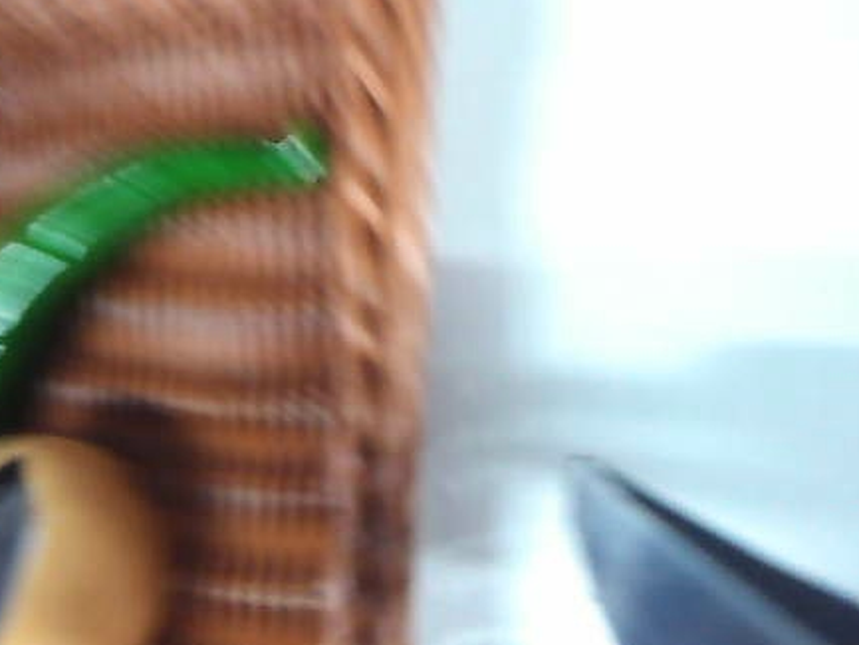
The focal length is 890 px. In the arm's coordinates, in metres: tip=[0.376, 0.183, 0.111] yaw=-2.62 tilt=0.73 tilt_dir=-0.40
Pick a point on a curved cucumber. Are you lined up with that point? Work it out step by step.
Curved cucumber: pixel (30, 310)
Where the gripper would land if lowered straight down: (497, 507)
Gap right in the picture ≈ -0.106 m
Gap up in the picture ≈ 0.046 m
Picture right, in the arm's axes = (cos(yaw), sin(yaw)) = (cos(-2.62), sin(-2.62)) = (-0.867, -0.498)
Picture up, in the arm's axes = (-sin(yaw), cos(yaw)) = (0.498, -0.867)
Move = gap right × picture right + gap up × picture up = -0.106 × (-0.867, -0.498) + 0.046 × (0.498, -0.867) = (0.115, 0.013) m
Goal = tip + move = (0.376, 0.183) + (0.115, 0.013) = (0.491, 0.196) m
Length of the move = √(0.115² + 0.013²) = 0.116 m
Lined up (within 0.02 m)? 0.116 ≥ 0.02, so no
